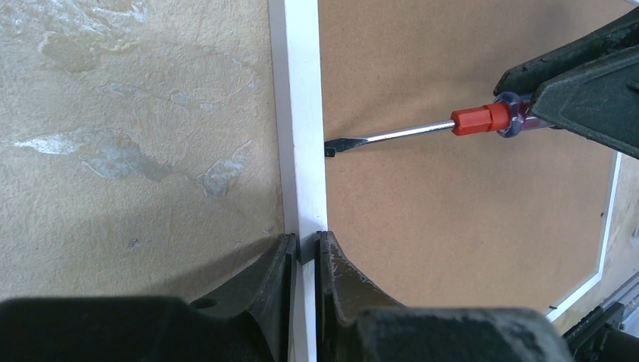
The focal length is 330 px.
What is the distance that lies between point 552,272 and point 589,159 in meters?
0.124

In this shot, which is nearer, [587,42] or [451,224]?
[587,42]

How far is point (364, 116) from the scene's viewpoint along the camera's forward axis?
0.163 metres

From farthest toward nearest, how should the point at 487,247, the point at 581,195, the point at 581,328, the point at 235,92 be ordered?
the point at 581,328 > the point at 581,195 > the point at 487,247 > the point at 235,92

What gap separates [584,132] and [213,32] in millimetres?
156

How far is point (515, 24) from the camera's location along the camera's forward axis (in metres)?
0.218

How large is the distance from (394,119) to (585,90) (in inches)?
3.18

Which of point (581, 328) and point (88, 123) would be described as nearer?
point (88, 123)

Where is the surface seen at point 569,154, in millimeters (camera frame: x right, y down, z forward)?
(239, -25, 304)

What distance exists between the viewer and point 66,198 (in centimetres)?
10.8

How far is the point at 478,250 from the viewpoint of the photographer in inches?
9.60

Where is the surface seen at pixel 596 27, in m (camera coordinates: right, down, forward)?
(0.246, -0.136, 0.283)

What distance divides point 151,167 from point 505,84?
160 millimetres

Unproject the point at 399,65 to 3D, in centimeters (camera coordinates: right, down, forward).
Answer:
(4.2, -6.0, 17.0)

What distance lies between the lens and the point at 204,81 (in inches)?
4.95

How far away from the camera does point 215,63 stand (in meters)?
0.127

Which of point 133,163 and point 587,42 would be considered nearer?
point 133,163

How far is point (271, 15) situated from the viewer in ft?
0.445

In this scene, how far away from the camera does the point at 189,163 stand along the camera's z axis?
127 mm

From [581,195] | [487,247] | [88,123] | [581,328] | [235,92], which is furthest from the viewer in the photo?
[581,328]

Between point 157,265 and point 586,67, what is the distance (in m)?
0.185

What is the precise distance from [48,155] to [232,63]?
0.070m

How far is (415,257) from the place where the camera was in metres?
0.203
